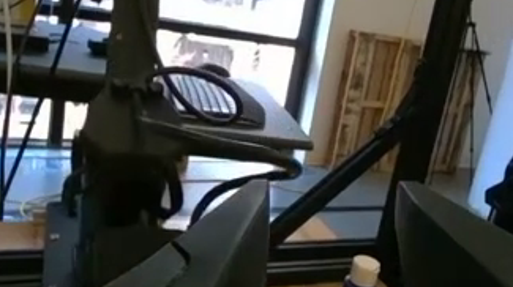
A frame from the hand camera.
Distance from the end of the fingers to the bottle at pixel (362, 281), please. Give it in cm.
43.2

